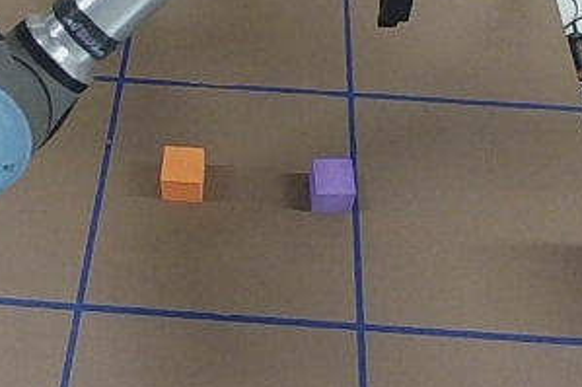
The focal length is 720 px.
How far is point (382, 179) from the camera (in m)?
1.14
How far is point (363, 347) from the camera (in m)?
0.98
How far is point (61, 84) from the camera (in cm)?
71.3
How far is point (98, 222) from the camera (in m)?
1.09
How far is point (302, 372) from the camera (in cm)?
96.7
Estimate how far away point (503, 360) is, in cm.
97.6
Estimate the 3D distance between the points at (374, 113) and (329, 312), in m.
0.36
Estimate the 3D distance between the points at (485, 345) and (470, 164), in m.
0.29
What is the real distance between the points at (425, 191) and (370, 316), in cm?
22.7
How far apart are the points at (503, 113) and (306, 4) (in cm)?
39.9
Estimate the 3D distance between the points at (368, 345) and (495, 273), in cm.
22.4
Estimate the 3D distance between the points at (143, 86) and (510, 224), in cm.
63.0
